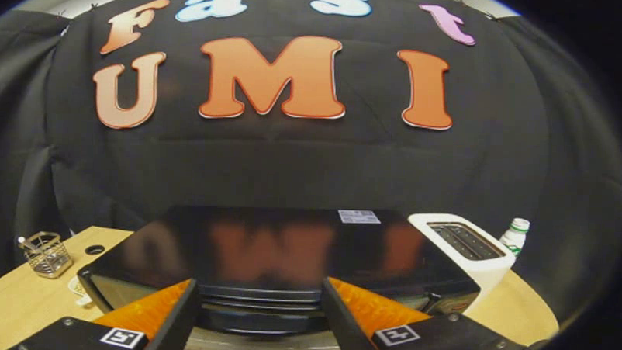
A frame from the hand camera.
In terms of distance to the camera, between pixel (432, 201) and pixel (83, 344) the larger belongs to pixel (432, 201).
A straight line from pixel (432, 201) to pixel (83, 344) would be 71.4 centimetres long.
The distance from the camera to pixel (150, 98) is 57.3 centimetres.
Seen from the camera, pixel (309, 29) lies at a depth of 54.2 centimetres.
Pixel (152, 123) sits 58.7 centimetres from the camera.
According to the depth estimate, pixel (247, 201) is 63.0 centimetres from the camera.
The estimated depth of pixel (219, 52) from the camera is 54.8 centimetres.
